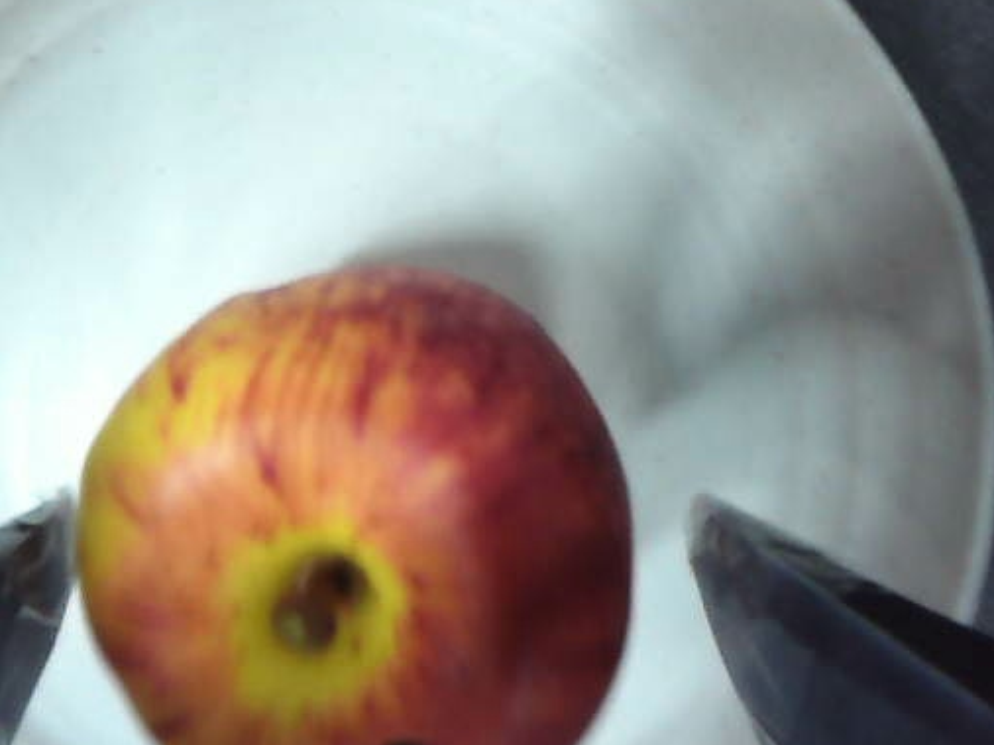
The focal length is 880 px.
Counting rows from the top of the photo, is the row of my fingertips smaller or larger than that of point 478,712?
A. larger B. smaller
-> B. smaller
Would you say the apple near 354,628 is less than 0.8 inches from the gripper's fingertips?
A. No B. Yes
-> A. No
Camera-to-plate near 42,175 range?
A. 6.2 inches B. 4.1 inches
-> A. 6.2 inches
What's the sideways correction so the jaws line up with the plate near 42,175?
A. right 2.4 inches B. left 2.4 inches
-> B. left 2.4 inches
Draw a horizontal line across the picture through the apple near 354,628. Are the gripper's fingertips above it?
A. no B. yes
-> B. yes
